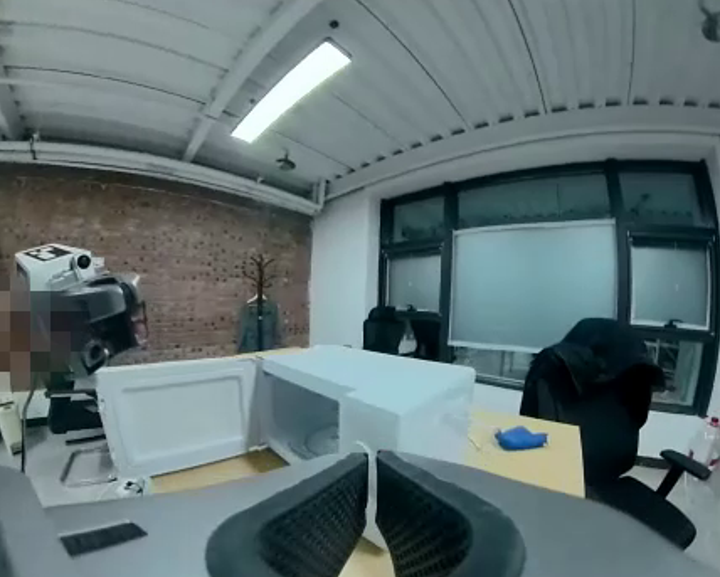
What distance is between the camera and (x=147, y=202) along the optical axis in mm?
2402

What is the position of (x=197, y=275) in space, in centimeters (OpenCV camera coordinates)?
(-194.6, -20.7, 282.4)

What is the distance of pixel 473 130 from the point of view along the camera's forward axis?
7.563ft

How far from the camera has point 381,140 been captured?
8.784 feet

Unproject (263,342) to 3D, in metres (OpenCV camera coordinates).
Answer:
(-1.244, 0.666, 3.108)

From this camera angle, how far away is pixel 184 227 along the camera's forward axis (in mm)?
2717

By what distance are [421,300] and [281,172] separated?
253.5 centimetres

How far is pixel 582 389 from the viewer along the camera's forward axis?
730 mm

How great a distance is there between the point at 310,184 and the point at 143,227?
2.313 meters

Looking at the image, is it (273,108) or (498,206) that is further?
(498,206)

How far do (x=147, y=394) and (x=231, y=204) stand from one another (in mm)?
3283

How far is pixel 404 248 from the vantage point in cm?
326.7

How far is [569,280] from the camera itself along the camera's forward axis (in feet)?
6.709

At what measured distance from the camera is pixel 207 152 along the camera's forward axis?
2689 millimetres

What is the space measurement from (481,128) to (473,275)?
153.3 cm

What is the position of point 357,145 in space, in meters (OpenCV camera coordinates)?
(-0.038, -1.638, 2.794)

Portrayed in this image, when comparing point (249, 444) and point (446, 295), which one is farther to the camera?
point (446, 295)

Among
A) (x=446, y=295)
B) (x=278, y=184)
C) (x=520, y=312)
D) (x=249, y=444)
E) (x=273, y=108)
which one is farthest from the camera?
(x=278, y=184)

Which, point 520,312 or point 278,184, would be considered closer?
point 520,312

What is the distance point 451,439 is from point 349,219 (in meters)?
3.411

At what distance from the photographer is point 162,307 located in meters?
2.497

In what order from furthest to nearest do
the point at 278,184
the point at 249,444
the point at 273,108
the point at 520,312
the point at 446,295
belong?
the point at 278,184, the point at 446,295, the point at 520,312, the point at 273,108, the point at 249,444

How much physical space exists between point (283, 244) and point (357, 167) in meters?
1.493
